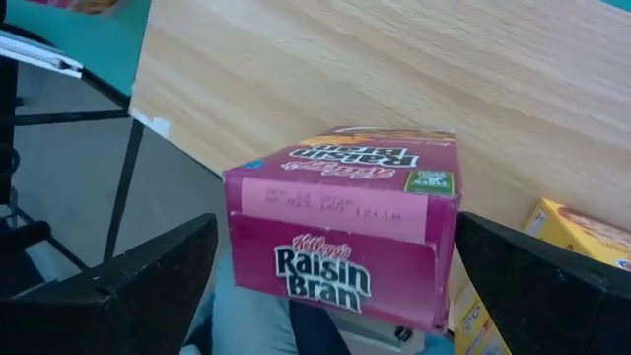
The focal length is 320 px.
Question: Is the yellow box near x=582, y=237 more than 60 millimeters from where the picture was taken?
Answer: Yes.

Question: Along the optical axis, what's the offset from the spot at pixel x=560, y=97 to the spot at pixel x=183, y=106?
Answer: 92 millimeters.

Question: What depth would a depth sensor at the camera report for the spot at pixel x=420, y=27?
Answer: 183 millimeters.

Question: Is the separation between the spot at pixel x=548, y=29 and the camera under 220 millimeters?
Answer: Yes.

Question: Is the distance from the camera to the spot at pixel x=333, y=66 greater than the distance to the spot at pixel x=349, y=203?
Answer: Yes.

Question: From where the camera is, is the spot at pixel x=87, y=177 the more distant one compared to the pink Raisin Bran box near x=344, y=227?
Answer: Yes.

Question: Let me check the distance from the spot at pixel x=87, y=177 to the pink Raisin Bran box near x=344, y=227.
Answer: 1964 millimeters.

